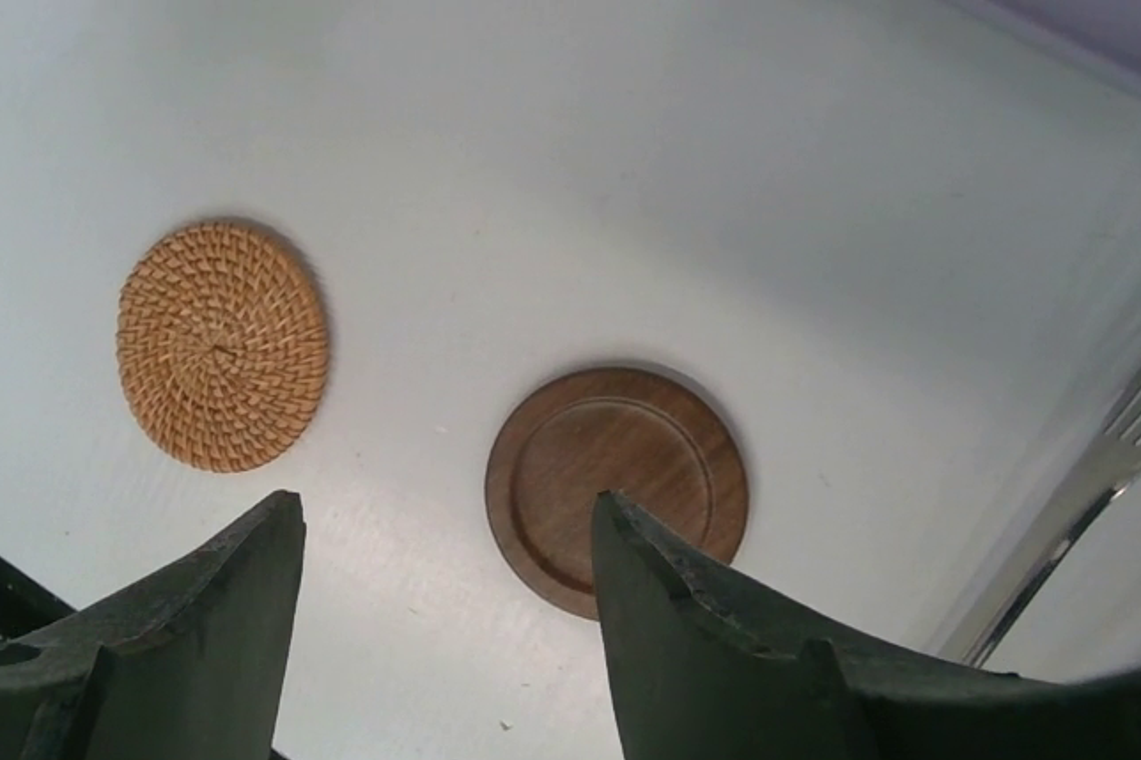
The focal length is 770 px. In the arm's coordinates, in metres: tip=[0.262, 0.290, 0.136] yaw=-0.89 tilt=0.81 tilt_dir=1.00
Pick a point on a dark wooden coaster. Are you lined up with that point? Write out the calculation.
Dark wooden coaster: pixel (613, 427)
Where the gripper would land, going straight down: (561, 422)
Offset right in the image ≈ 0.018 m
Offset up in the image ≈ -0.002 m
Image right, in the arm's axes = (cos(yaw), sin(yaw)) = (cos(-0.89), sin(-0.89)) = (0.629, -0.777)
Image up, in the arm's axes = (-sin(yaw), cos(yaw)) = (0.777, 0.629)
Move = offset right * image right + offset up * image up = 0.018 * (0.629, -0.777) + (-0.002) * (0.777, 0.629) = (0.010, -0.015) m
Goal = tip + move = (0.262, 0.290) + (0.010, -0.015) = (0.272, 0.275) m
Distance to move = sqrt(0.010^2 + (-0.015)^2) = 0.018 m
Lined up (within 0.02 m)? 0.018 < 0.02, so yes
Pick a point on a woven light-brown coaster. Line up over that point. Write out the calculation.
Woven light-brown coaster: pixel (222, 339)
Where the gripper would land, going straight down: (561, 422)
Offset right in the image ≈ -0.137 m
Offset up in the image ≈ 0.028 m
Image right, in the arm's axes = (cos(yaw), sin(yaw)) = (cos(-0.89), sin(-0.89)) = (0.629, -0.777)
Image up, in the arm's axes = (-sin(yaw), cos(yaw)) = (0.777, 0.629)
Move = offset right * image right + offset up * image up = -0.137 * (0.629, -0.777) + 0.028 * (0.777, 0.629) = (-0.064, 0.124) m
Goal = tip + move = (0.262, 0.290) + (-0.064, 0.124) = (0.198, 0.414) m
Distance to move = sqrt((-0.064)^2 + 0.124^2) = 0.140 m
Lined up already (within 0.02 m)? 0.140 >= 0.02, so no
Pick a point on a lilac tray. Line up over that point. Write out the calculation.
Lilac tray: pixel (1131, 32)
Where the gripper would land, going straight down: (561, 422)
Offset right in the image ≈ 0.154 m
Offset up in the image ≈ 0.114 m
Image right, in the arm's axes = (cos(yaw), sin(yaw)) = (cos(-0.89), sin(-0.89)) = (0.629, -0.777)
Image up, in the arm's axes = (-sin(yaw), cos(yaw)) = (0.777, 0.629)
Move = offset right * image right + offset up * image up = 0.154 * (0.629, -0.777) + 0.114 * (0.777, 0.629) = (0.185, -0.048) m
Goal = tip + move = (0.262, 0.290) + (0.185, -0.048) = (0.447, 0.242) m
Distance to move = sqrt(0.185^2 + (-0.048)^2) = 0.191 m
Lined up already (within 0.02 m)? 0.191 >= 0.02, so no
